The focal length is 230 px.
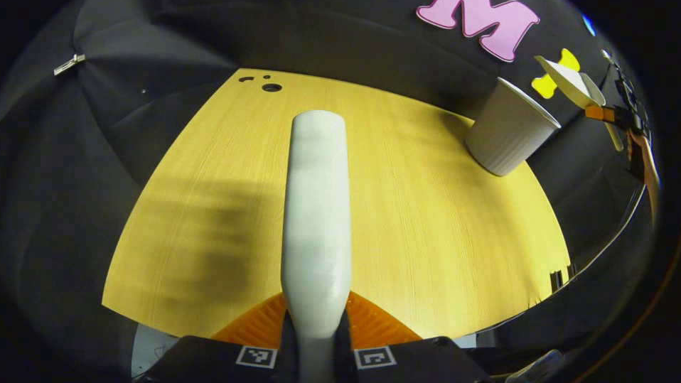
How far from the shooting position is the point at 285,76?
592mm

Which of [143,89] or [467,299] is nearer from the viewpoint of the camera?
[467,299]

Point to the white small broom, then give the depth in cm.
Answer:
(316, 205), 11.6 cm

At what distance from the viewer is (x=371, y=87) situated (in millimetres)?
657

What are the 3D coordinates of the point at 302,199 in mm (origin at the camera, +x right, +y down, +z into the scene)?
(-20, 5, 116)

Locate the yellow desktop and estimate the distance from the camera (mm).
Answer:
(427, 241), 350 mm

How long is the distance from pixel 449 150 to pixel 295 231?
564 mm

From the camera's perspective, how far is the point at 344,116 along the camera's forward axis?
51.5 centimetres

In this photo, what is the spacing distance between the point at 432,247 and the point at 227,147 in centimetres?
40.5

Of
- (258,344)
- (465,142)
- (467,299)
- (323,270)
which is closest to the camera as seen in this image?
(258,344)

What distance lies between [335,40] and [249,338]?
0.63 metres

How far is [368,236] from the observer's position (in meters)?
0.33

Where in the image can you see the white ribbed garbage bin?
(509, 138)

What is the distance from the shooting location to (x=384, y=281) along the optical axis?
0.29 meters

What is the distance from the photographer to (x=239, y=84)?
511 mm

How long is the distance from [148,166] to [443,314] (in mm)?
824

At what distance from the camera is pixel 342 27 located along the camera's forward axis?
408mm

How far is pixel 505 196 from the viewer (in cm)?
50.6

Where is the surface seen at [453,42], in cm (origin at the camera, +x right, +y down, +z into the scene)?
(31.4, -43.6, 42.0)

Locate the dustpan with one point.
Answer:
(571,83)

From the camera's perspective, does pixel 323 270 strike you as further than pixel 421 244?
No
